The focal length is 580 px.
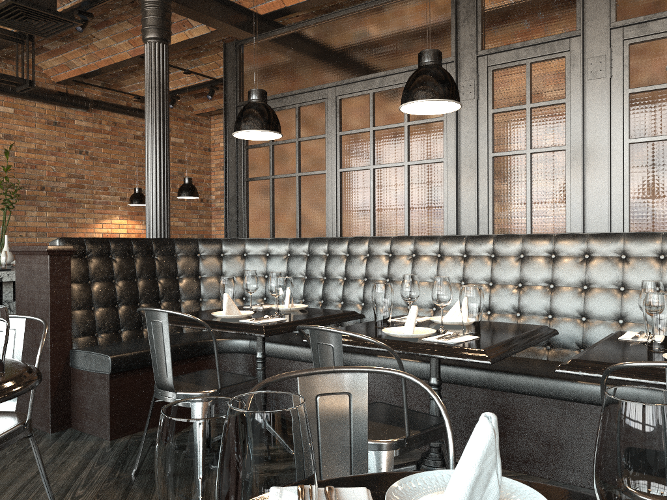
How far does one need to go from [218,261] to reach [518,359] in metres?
2.40

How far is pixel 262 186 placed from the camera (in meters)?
5.30

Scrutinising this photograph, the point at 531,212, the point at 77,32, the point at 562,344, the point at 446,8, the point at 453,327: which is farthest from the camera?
the point at 77,32

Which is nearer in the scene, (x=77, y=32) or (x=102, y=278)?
(x=102, y=278)

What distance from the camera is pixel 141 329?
4087mm

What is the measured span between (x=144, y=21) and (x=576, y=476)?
4.56 meters

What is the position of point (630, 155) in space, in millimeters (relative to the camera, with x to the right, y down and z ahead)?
(1796, -570, 3498)

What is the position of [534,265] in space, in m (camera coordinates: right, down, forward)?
(1.17, 0.09, 3.36)

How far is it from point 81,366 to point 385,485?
311 centimetres

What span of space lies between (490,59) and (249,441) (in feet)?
13.0

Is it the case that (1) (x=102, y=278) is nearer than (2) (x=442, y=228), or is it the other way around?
(1) (x=102, y=278)

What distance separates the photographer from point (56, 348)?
3564 mm

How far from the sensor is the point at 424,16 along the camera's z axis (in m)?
4.30

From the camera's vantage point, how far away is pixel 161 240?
4362mm

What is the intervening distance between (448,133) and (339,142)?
98 cm

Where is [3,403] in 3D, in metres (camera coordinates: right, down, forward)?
(-1.39, 0.65, 2.43)

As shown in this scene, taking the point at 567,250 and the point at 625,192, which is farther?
the point at 625,192

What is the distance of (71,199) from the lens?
842cm

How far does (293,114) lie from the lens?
5.07 metres

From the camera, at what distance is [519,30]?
12.7 feet

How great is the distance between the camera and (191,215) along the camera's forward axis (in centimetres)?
1021

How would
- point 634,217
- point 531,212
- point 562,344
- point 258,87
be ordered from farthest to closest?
1. point 258,87
2. point 531,212
3. point 634,217
4. point 562,344

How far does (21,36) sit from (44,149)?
2195 millimetres
